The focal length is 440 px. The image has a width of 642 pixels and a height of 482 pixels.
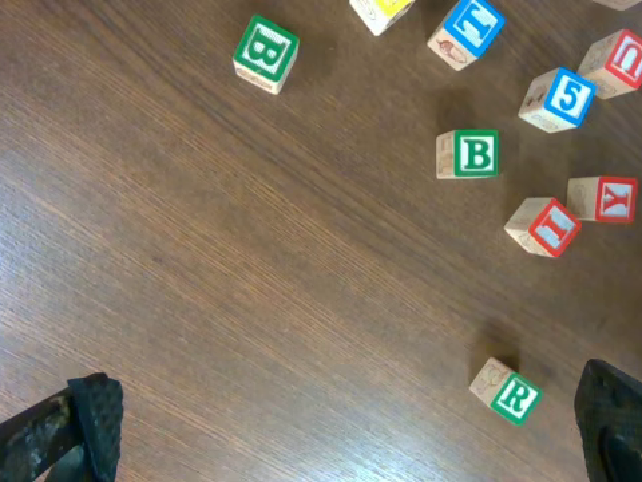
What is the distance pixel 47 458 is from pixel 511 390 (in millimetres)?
289

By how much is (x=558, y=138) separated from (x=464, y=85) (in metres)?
0.082

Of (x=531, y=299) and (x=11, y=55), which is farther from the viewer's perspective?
(x=531, y=299)

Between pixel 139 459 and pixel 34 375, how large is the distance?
9.0 cm

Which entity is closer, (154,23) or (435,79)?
(154,23)

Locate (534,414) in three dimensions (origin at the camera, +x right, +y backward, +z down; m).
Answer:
(0.166, -0.330, 0.135)

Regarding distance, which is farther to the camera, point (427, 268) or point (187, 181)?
point (427, 268)

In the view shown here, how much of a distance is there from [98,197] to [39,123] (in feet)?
0.186

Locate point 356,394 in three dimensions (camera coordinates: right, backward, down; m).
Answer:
(0.026, -0.314, 0.111)

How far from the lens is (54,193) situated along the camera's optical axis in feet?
0.922

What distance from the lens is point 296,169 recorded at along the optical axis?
0.295 m

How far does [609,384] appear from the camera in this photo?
8.0 cm

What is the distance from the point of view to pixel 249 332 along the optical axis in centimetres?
30.2

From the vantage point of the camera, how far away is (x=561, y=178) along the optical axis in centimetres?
31.6

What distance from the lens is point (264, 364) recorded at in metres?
0.305

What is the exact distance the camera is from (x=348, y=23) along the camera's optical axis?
291 millimetres

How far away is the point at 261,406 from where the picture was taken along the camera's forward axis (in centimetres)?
30.7

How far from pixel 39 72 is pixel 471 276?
12.46 inches

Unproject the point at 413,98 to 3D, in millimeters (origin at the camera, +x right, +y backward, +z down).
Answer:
(65, -299, -99)

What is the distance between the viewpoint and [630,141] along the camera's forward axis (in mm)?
319

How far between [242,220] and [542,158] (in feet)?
0.725
